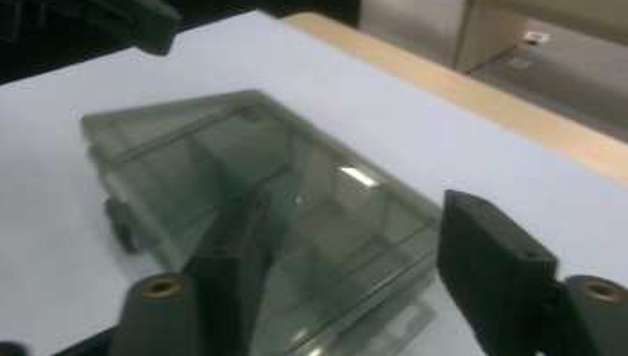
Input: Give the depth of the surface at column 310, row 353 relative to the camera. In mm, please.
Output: 163 millimetres
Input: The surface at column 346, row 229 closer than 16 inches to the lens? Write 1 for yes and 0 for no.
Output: 1
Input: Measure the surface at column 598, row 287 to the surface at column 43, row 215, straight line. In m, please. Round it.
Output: 0.33 metres
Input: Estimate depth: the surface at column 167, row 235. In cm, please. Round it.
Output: 21 centimetres
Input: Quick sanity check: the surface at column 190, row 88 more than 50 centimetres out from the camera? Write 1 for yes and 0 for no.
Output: 0
